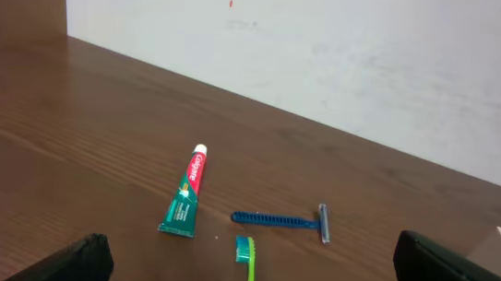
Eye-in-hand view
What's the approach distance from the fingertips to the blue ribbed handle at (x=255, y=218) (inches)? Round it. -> Something like 8 inches.
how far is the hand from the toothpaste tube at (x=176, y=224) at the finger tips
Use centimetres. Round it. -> 22 centimetres.
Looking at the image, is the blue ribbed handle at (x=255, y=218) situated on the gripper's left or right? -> I'd say right.
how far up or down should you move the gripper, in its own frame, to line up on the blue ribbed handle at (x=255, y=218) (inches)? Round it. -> Move the gripper 6 inches down.
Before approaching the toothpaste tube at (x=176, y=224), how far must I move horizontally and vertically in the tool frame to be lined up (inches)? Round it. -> Shift 3 inches left and 5 inches down.
